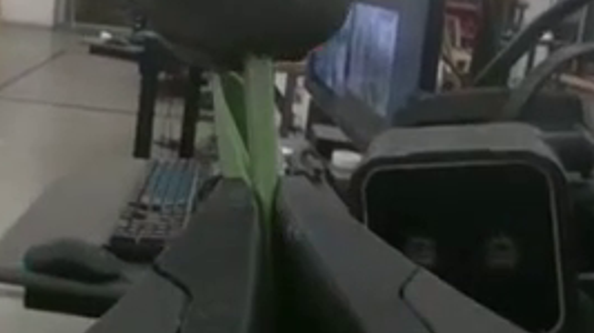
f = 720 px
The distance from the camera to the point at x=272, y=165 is 10.7cm.
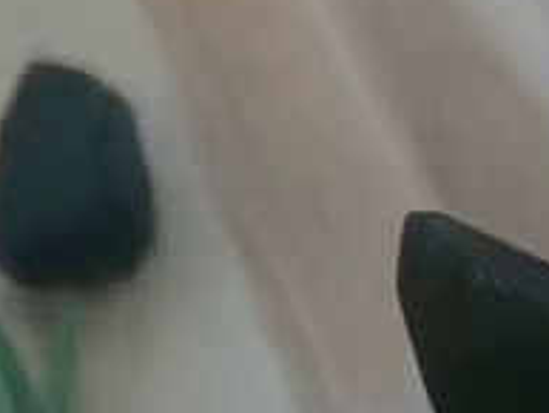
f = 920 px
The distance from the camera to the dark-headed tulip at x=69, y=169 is 17.4cm.
